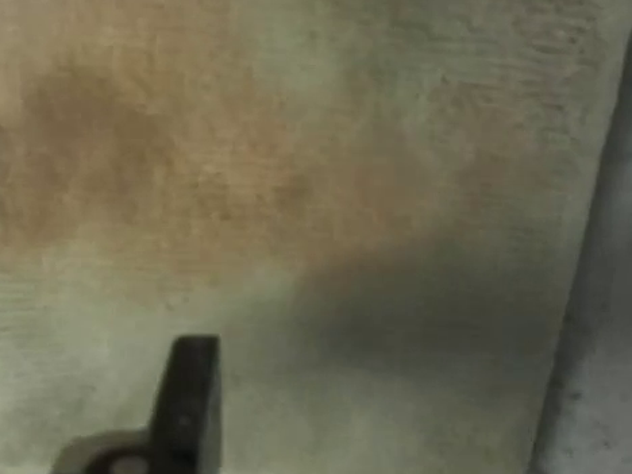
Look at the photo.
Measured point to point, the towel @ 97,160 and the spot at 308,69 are 4 centimetres apart.
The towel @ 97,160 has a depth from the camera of 18 centimetres.
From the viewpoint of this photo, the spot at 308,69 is 17 centimetres away.
